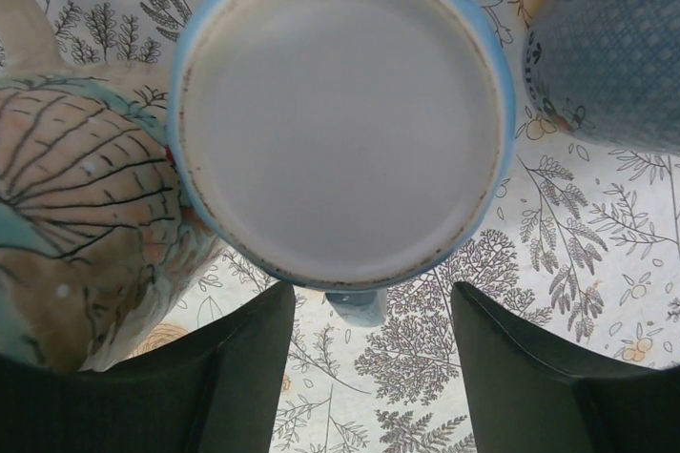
Operator: To get the blue mug at [655, 73] sliding away from the light-blue mug at [340, 104], which side of it do I hit, right or left, camera view?
Robot: left
Operator: Would the blue mug at [655, 73] sit on the right once the photo is rotated through 180 degrees?
Robot: no
